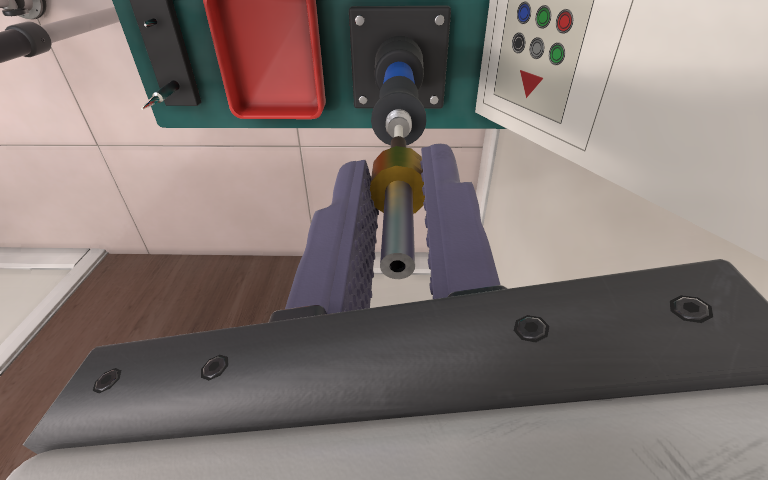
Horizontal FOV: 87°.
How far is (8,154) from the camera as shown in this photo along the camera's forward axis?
1234mm

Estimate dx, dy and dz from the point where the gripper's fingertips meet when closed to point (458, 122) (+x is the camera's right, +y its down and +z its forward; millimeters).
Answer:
(50, -64, 154)

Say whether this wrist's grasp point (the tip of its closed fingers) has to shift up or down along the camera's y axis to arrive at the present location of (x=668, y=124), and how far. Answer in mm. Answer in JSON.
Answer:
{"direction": "up", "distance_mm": 28}

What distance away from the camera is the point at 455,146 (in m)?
1.174

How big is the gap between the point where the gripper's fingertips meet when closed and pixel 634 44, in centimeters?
13.0

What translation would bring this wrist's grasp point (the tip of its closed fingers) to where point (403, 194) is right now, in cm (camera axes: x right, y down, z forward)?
(0.1, 0.9, -1.8)

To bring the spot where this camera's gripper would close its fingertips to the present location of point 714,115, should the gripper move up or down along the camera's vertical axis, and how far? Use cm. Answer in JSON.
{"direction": "up", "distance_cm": 2.7}

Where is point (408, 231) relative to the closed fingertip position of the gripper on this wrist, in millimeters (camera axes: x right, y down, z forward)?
(2, 21, -33)

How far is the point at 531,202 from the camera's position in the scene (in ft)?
2.581

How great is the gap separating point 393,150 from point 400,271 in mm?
52

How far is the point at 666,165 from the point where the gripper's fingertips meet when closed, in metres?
0.130

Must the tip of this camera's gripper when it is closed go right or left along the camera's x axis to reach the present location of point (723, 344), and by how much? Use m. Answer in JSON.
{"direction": "right", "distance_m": 0.036}

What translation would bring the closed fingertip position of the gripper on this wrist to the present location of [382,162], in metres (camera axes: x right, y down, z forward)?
(-0.006, -0.004, -0.009)

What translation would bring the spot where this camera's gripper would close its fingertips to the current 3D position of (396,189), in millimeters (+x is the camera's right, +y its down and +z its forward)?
(-1, 7, -16)

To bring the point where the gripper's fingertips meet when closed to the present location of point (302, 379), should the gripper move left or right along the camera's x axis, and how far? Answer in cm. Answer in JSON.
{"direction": "left", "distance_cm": 1.8}

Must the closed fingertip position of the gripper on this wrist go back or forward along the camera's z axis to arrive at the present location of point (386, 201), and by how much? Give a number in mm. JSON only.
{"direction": "back", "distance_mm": 18}

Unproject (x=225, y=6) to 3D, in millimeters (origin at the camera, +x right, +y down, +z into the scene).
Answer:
(-101, -148, 258)

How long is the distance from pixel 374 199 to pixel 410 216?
2.3 cm

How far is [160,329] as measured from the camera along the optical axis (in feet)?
3.875
